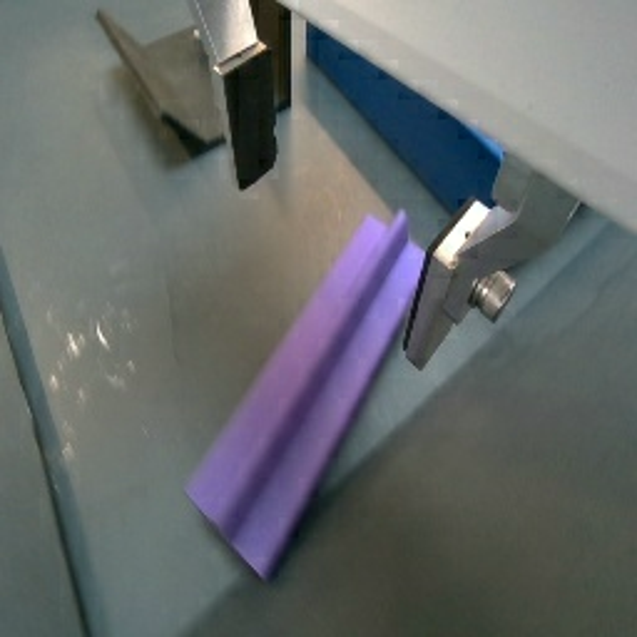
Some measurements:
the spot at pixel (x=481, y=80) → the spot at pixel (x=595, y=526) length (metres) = 0.10
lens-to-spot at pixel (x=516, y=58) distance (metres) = 0.06
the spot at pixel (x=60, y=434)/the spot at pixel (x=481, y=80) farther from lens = spot at pixel (x=60, y=434)
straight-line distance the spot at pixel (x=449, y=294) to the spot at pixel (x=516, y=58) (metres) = 0.06
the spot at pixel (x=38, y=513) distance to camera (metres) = 0.17
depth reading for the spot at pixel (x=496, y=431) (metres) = 0.16
